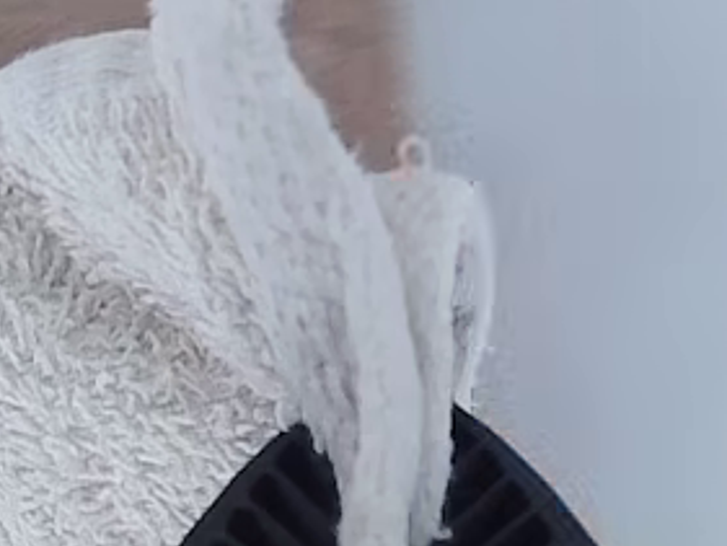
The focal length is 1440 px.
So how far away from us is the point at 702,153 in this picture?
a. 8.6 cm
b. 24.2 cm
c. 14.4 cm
c. 14.4 cm

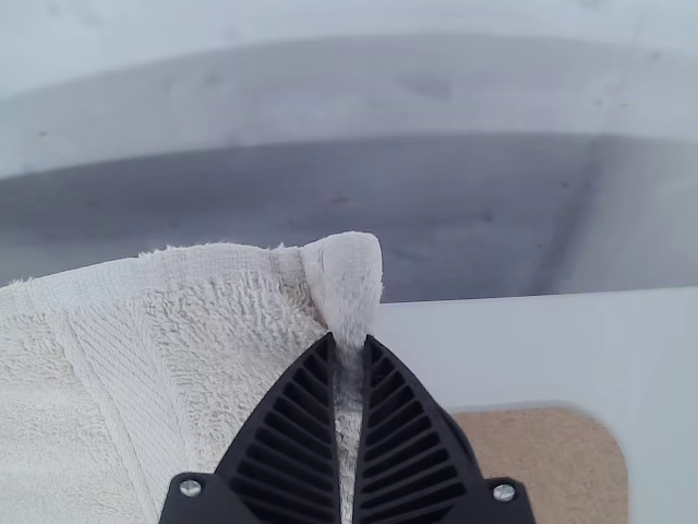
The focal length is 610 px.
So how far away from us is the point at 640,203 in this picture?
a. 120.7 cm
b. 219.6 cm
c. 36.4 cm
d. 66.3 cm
d. 66.3 cm

